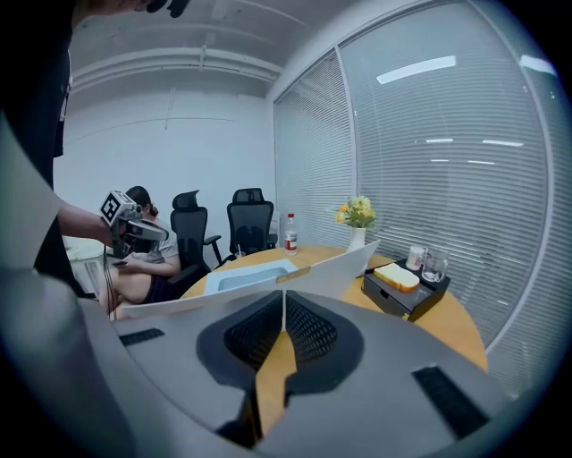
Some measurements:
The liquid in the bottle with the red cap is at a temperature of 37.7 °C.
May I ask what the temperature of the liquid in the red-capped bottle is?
The liquid in the red-capped bottle is at 37.7 °C.
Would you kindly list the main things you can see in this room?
I can see a wooden table, office chairs, a vase of flowers, a bottle, bread, glass cups, a seated person and window blinds.
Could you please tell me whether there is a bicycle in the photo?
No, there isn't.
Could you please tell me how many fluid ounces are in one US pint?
There are 16 US fluid ounces in one US pint.
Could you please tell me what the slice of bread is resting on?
The slice of bread is resting on a dark box-like object on the table.
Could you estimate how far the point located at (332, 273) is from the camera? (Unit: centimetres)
~17.4 cm
